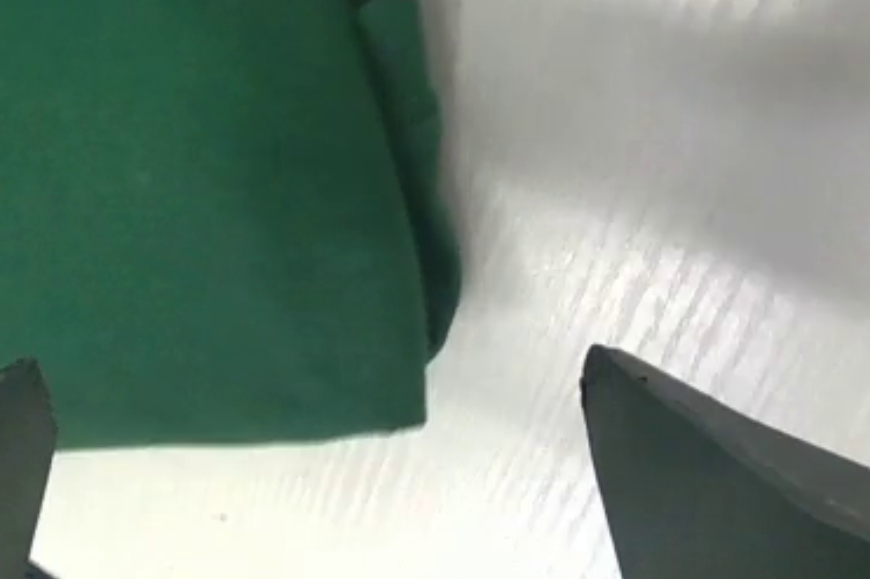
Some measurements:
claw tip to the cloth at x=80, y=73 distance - 117 mm
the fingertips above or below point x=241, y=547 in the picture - above
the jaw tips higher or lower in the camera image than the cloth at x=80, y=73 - lower
